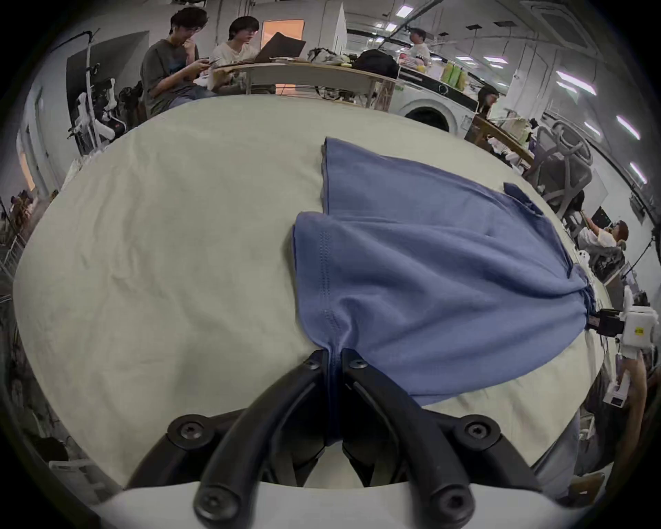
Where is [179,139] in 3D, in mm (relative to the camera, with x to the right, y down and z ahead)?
(-278, -233, 240)

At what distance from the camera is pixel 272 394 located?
0.08 m

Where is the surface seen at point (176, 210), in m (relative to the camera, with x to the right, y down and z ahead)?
(-0.149, -0.053, 0.147)

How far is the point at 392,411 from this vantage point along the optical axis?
2.58 inches

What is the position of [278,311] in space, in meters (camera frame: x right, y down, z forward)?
(-0.033, 0.030, 0.120)

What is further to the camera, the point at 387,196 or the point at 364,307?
the point at 387,196

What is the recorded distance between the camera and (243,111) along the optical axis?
0.37 metres

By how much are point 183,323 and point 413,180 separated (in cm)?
30.6

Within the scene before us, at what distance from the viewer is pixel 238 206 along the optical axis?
0.16m

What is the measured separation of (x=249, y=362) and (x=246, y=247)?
0.268 feet

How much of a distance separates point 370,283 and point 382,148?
265 mm

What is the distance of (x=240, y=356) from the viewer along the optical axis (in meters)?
0.10

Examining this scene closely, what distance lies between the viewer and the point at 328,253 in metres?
0.15

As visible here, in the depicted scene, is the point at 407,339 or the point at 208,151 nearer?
the point at 407,339

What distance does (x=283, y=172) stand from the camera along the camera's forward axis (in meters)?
0.20

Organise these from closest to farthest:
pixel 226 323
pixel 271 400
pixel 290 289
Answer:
pixel 271 400, pixel 226 323, pixel 290 289

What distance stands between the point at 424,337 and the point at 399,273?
57 millimetres

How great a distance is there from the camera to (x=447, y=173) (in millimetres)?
285

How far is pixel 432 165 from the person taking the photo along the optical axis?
0.974ft

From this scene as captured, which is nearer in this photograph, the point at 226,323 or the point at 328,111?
the point at 226,323

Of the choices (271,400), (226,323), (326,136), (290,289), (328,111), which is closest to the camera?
(271,400)

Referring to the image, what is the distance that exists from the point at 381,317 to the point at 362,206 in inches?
4.44

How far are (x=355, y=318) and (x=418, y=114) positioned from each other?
1.38 metres
